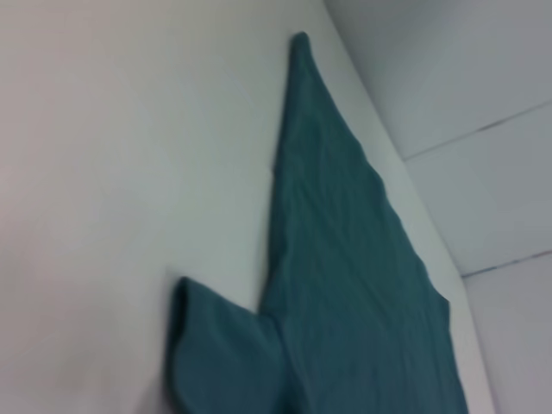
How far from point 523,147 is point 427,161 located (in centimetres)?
17.3

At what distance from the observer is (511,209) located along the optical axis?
109.4 centimetres

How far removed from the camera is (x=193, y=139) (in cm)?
31.5

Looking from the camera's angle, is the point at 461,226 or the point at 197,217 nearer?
the point at 197,217

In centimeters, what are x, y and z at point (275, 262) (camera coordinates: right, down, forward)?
(0.3, 3.5, 35.2)

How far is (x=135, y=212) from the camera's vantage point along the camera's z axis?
240 mm

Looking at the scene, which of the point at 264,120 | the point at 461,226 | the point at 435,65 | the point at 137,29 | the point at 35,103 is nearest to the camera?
the point at 35,103

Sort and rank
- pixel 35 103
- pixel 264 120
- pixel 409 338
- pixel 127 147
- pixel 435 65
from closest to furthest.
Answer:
pixel 35 103, pixel 127 147, pixel 264 120, pixel 409 338, pixel 435 65

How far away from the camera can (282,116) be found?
483 mm

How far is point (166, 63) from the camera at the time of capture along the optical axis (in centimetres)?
31.8

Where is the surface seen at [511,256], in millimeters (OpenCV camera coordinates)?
(535, 103, 1181)

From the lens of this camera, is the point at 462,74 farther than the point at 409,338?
Yes

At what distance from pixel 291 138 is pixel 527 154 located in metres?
0.719

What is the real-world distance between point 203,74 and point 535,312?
3.237 feet

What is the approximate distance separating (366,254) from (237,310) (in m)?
0.301

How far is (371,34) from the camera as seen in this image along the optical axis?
896 millimetres

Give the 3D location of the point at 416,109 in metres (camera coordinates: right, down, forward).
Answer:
(0.269, -0.186, 0.975)

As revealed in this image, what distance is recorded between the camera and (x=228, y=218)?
0.318 m

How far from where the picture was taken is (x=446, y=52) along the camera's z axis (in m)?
0.899

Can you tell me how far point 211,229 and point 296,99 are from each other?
25.3cm

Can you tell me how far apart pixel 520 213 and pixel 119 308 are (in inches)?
41.72

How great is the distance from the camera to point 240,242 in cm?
32.1
